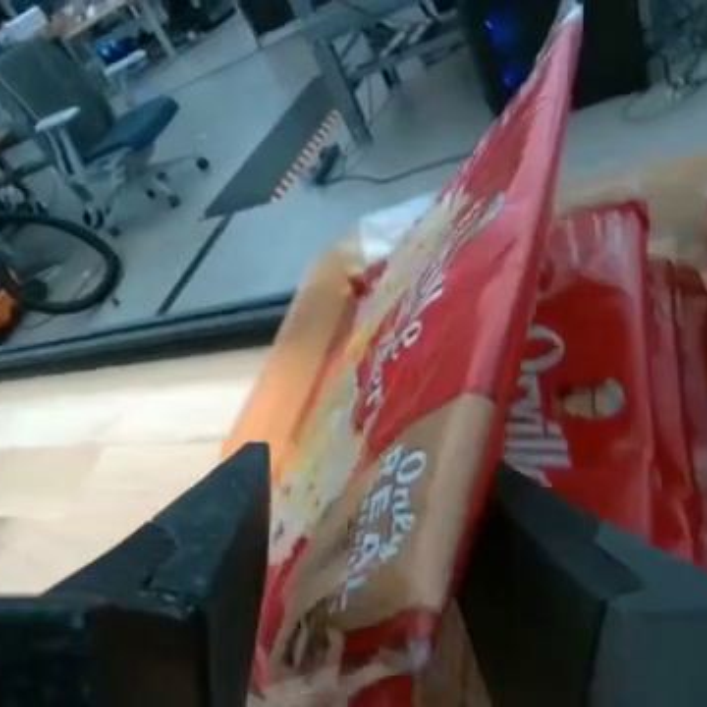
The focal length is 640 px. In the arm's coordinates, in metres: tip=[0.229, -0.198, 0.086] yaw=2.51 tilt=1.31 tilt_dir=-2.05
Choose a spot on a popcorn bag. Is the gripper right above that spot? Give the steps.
Popcorn bag: at (421, 442)
Where the gripper would land: (515, 699)
Error right in the image ≈ 0.016 m (as if seen from straight overhead; perspective puts the point's pixel left of the landing spot)
Error up in the image ≈ -0.015 m (as if seen from straight overhead; perspective puts the point's pixel above the landing spot)
Image right, in the arm's axes = (cos(yaw), sin(yaw)) = (cos(2.51), sin(2.51)) = (-0.807, 0.590)
Image up, in the arm's axes = (-sin(yaw), cos(yaw)) = (-0.590, -0.807)
Move = error right × image right + error up × image up = 0.016 × (-0.807, 0.590) + (-0.015) × (-0.590, -0.807) = (-0.004, 0.022) m
Target = tip + move = (0.229, -0.198) + (-0.004, 0.022) = (0.225, -0.176) m
Length of the move = √((-0.004)² + 0.022²) = 0.022 m
Lined up (within 0.02 m)? 0.022 ≥ 0.02, so no
